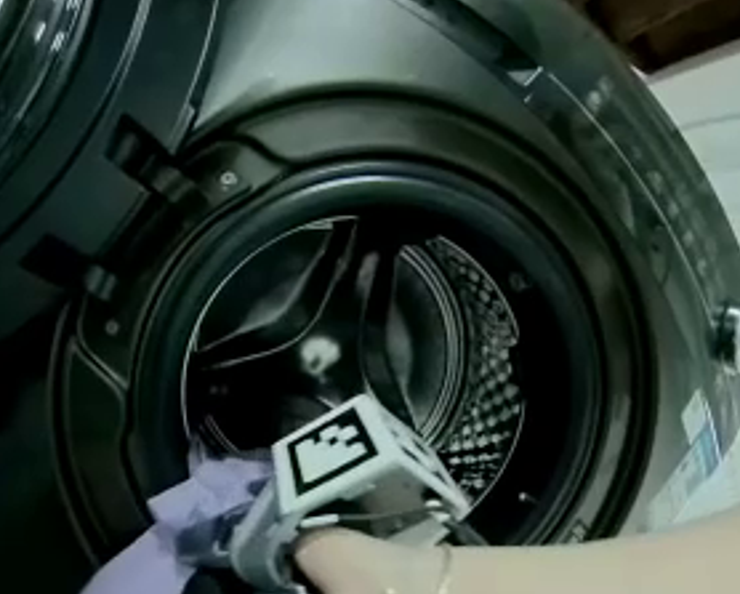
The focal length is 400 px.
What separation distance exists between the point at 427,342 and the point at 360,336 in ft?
0.385

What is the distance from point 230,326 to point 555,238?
21.52 inches

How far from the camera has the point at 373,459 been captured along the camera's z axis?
19.3cm

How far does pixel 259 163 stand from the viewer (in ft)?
0.931

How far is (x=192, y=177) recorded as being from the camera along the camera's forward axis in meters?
0.270

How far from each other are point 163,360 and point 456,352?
564 millimetres

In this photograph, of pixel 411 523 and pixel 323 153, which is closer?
pixel 411 523

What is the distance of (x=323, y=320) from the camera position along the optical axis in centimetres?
75.0

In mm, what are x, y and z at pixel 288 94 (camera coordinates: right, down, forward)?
(-46, -139, 278)

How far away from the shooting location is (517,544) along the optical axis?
12.78 inches

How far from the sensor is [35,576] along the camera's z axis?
0.690 feet

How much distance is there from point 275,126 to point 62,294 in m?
0.183

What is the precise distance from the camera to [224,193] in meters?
0.278

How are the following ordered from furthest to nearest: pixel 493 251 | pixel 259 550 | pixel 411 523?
pixel 493 251
pixel 411 523
pixel 259 550

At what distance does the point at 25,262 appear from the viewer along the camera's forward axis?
0.578ft

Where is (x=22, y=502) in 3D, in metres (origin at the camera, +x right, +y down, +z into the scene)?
(-0.284, 0.161, 0.218)

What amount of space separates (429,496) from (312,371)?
0.554m

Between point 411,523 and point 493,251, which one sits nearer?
point 411,523

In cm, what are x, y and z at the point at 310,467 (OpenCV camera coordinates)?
(-2.8, 9.0, 20.4)

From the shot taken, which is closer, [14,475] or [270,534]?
[270,534]

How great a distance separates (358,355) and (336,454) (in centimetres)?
54.9

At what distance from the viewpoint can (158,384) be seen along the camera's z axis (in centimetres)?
26.6

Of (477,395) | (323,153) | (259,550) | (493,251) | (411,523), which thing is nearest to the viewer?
(259,550)
